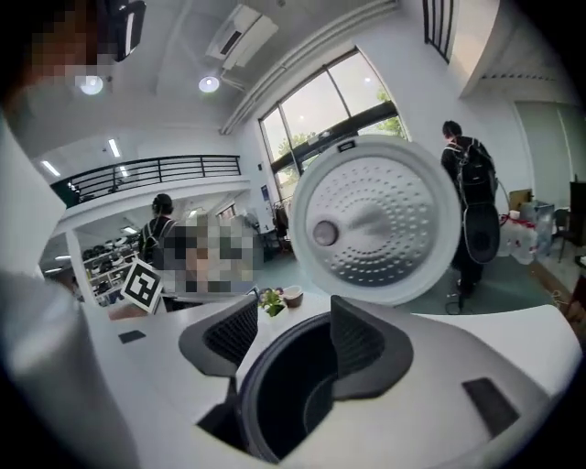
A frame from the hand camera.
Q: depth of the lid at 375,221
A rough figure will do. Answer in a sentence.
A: From the lens, the lid at 375,221 is about 0.2 meters away.
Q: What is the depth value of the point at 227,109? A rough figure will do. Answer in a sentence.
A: Along the camera's viewing axis, the point at 227,109 is 3.9 meters out.
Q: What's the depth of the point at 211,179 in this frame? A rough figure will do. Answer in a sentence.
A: The point at 211,179 lies at roughly 3.4 meters from the camera.
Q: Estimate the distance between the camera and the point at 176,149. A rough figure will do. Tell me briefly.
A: The scene depth at the point at 176,149 is 2.9 meters.
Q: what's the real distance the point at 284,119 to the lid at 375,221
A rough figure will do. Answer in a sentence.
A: distance from the point at 284,119 to the lid at 375,221 is roughly 4.4 meters
